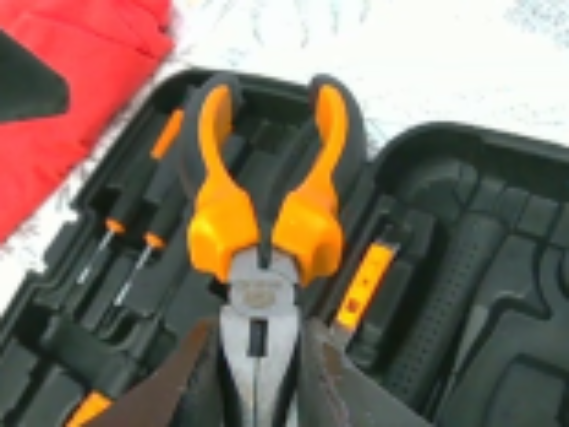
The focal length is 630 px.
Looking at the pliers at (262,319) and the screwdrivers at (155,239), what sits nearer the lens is the pliers.
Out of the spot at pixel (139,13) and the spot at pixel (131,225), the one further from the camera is the spot at pixel (139,13).
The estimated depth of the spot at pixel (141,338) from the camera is 29.7 centimetres.
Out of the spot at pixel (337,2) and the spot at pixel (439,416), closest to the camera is the spot at pixel (439,416).
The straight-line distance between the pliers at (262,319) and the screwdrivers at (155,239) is 19.5 centimetres.
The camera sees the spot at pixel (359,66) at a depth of 36.3 centimetres.
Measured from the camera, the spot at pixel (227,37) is 41.5 centimetres away.
